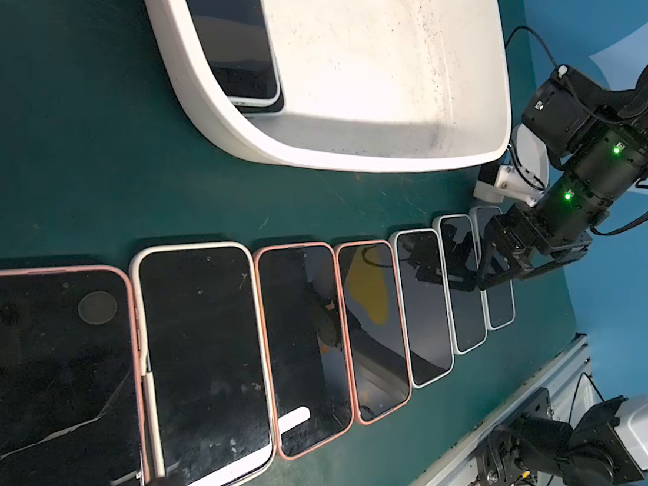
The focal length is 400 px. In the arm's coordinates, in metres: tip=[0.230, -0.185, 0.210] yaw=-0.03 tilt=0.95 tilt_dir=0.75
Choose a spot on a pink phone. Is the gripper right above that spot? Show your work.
Pink phone: at (298, 271)
Where the gripper would land: (147, 379)
Error right in the picture ≈ 0.100 m
Error up in the picture ≈ 0.064 m
Picture right, in the arm's axes = (cos(yaw), sin(yaw)) = (cos(-0.03), sin(-0.03)) = (1.000, -0.030)
Picture up, in the arm's axes = (-sin(yaw), cos(yaw)) = (0.030, 1.000)
Move = error right × picture right + error up × picture up = 0.100 × (1.000, -0.030) + 0.064 × (0.030, 1.000) = (0.102, 0.061) m
Goal = tip + move = (0.230, -0.185) + (0.102, 0.061) = (0.332, -0.124) m
Length of the move = √(0.102² + 0.061²) = 0.119 m
Lined up (within 0.02 m)? 0.119 ≥ 0.02, so no
